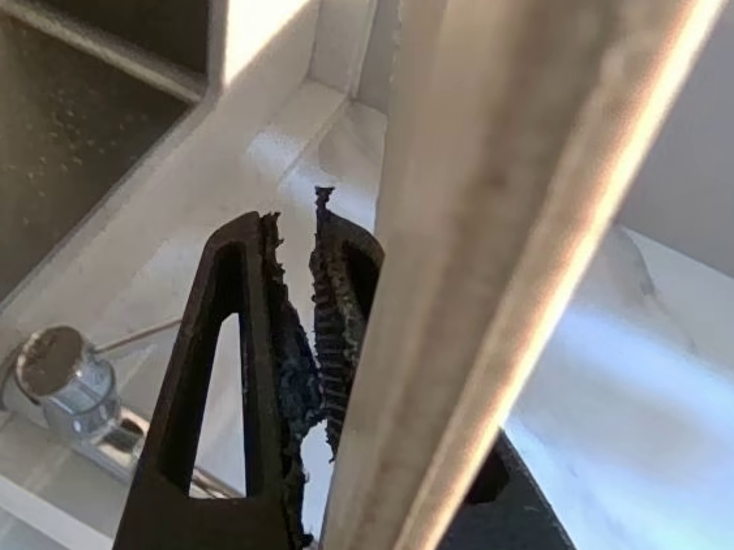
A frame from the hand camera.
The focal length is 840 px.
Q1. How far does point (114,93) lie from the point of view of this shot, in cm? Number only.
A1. 61.9

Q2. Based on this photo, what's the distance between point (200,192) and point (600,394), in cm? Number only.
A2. 35.1

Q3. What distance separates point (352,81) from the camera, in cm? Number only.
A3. 80.0

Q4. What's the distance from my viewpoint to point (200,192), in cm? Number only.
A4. 68.3

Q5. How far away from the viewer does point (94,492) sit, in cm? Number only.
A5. 55.0

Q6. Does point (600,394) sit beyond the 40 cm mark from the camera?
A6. yes

